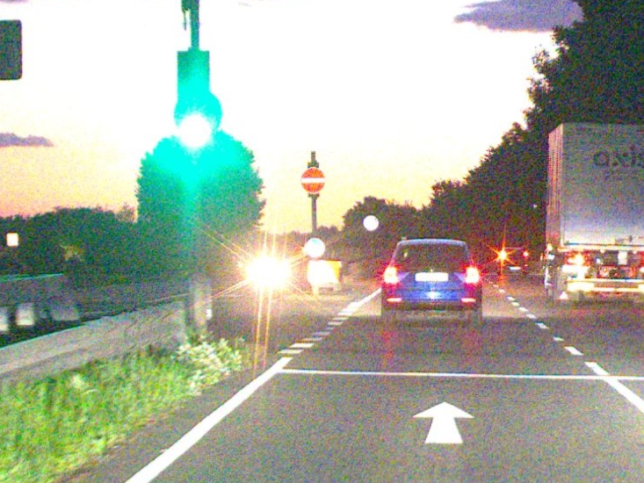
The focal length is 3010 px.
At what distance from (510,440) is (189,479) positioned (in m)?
4.10

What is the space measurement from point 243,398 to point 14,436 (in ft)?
31.0

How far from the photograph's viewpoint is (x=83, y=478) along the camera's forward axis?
1769cm

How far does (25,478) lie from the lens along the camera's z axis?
1575 cm

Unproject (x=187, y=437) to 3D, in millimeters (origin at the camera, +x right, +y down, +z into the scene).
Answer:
(-959, 1391, 21499)

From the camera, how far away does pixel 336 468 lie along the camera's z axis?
747 inches

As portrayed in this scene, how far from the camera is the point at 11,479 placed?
15943 mm

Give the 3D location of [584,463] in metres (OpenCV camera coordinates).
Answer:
(1.70, 1.43, 19.45)

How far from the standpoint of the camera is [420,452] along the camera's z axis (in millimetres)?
20117

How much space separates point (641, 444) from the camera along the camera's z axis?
21.3m

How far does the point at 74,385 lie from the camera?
20844mm

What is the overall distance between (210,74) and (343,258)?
113ft

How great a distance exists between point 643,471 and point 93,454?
3511 mm

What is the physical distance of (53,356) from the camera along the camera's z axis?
810 inches

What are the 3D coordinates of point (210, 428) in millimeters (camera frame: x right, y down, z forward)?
(-828, 1382, 22433)

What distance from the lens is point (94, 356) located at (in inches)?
898
